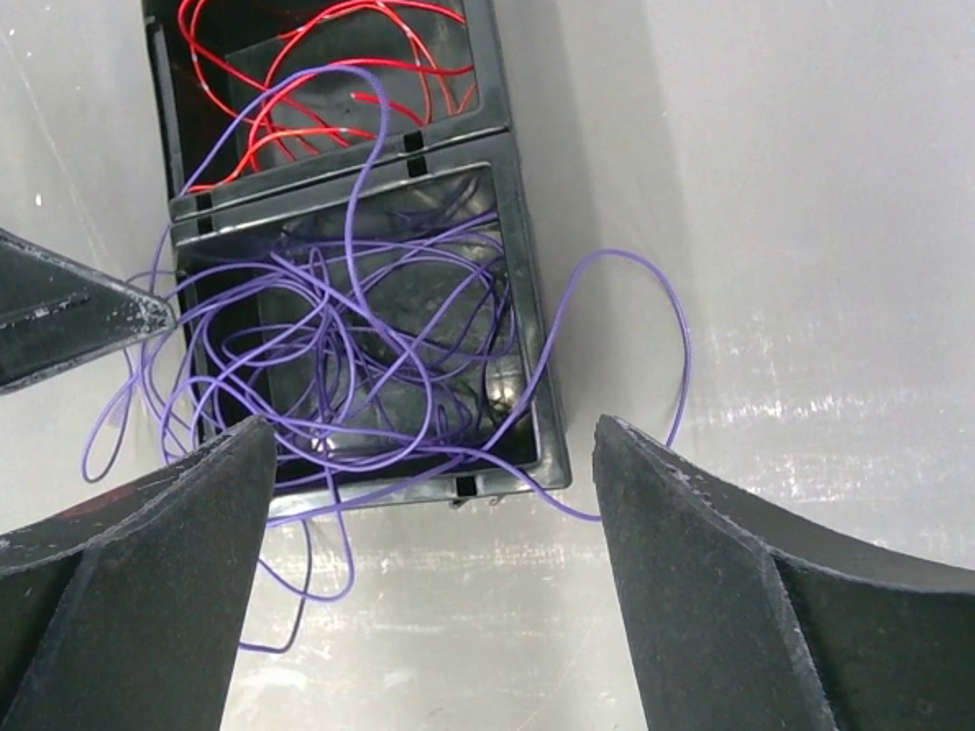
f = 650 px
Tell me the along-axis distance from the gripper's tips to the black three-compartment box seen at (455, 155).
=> about 11.0 cm
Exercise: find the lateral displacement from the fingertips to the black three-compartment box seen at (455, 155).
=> 0.6 cm right
